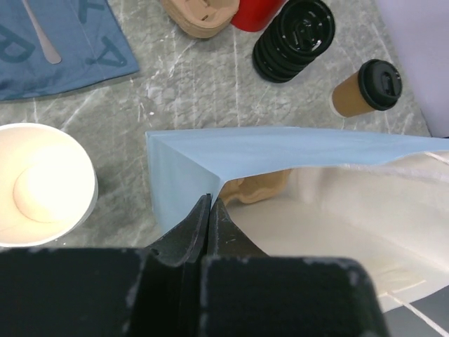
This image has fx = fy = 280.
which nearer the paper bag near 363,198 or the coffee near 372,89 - The paper bag
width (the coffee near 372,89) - 7.8 cm
